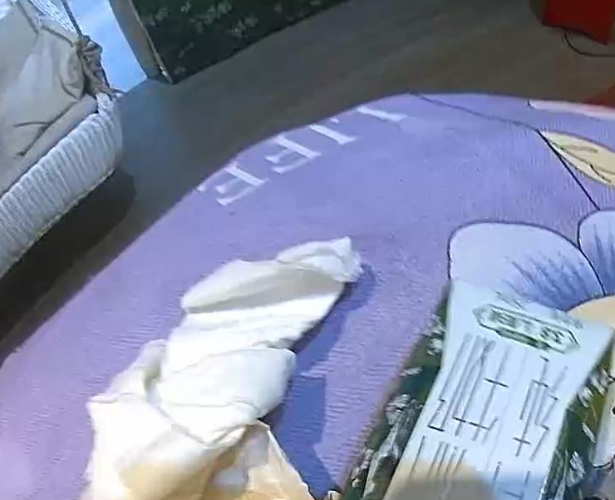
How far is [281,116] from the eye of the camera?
1415mm

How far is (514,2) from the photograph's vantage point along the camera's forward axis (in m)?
1.62

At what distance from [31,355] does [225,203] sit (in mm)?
119

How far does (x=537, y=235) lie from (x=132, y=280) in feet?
0.56

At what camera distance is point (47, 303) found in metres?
1.23

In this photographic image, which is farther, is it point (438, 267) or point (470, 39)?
point (470, 39)

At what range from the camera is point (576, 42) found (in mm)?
1299

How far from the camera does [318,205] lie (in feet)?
0.71

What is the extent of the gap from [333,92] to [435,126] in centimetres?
124.3

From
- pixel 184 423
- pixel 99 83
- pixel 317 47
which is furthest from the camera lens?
pixel 317 47

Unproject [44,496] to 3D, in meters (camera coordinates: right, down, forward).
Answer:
(-0.112, 0.087, 0.169)

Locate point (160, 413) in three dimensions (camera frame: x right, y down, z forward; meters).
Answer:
(-0.045, 0.045, 0.141)

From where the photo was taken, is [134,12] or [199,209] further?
[134,12]

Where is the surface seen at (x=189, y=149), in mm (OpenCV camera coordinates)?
(-356, -307, 1483)

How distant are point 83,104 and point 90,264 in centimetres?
42.4

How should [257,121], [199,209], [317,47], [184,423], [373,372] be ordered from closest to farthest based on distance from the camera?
[184,423]
[373,372]
[199,209]
[257,121]
[317,47]

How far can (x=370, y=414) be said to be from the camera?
0.15m

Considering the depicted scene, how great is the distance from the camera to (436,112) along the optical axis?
0.24 meters

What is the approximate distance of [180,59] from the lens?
1.89 metres

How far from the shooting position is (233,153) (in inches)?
53.62

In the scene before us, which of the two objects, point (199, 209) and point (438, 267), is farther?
point (199, 209)

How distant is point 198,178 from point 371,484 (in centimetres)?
131.5

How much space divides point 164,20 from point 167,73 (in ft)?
0.73
